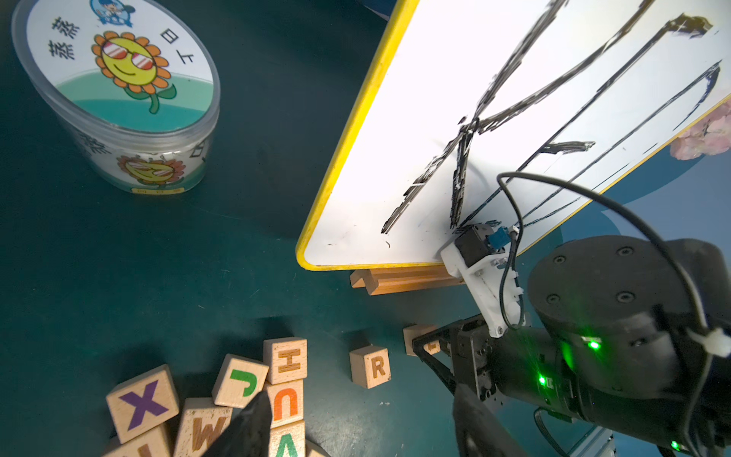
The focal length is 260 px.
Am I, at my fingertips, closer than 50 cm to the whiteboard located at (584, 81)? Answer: Yes
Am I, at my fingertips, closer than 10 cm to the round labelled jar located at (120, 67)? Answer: No
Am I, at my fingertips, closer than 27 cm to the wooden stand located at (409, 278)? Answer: Yes
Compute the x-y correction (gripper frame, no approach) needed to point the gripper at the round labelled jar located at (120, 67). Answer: Left: 12.3 cm, then up: 10.6 cm
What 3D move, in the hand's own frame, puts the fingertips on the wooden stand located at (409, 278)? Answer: Right: 5.0 cm, then down: 5.4 cm, then forward: 15.5 cm
